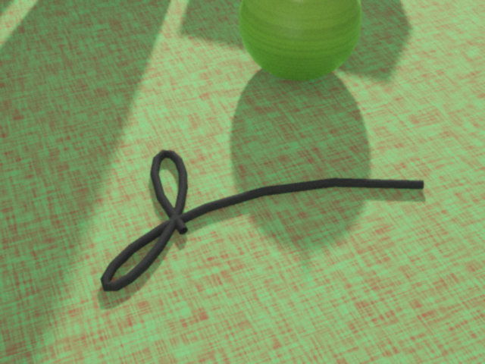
How much distance separates the camera from the surface at x=240, y=178?
Answer: Looks like 360 millimeters.
Work out how far the surface at x=330, y=161 is from the camera's viewpoint.
Answer: I'd say 371 millimeters.
Less than 450 millimeters from the camera: is that where the surface at x=243, y=316 is? (yes/no)
Answer: yes
